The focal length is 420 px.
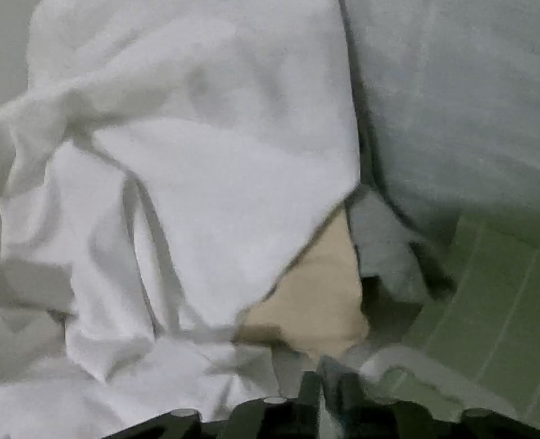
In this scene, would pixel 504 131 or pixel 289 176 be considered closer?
pixel 504 131

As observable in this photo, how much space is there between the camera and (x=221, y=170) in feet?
0.787

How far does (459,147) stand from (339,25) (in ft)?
0.300

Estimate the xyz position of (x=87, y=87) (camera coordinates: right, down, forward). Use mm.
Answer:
(-103, -76, 215)

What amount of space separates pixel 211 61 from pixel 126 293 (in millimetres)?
139

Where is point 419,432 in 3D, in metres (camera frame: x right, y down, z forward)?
(0.030, 0.044, 0.076)

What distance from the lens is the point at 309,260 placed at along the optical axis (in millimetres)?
245

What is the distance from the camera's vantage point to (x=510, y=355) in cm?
20.3

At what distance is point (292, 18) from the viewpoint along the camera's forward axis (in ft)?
0.644

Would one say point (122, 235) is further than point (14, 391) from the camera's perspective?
Yes

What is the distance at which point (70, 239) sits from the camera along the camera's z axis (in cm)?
24.8

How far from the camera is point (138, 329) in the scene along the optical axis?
0.712ft

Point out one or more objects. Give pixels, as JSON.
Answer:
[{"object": "white plastic ring", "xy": [408, 369]}]

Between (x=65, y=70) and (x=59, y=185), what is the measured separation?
73 mm

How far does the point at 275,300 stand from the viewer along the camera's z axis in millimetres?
237

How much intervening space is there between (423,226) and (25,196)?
0.256 metres

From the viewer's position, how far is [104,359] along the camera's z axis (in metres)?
0.199
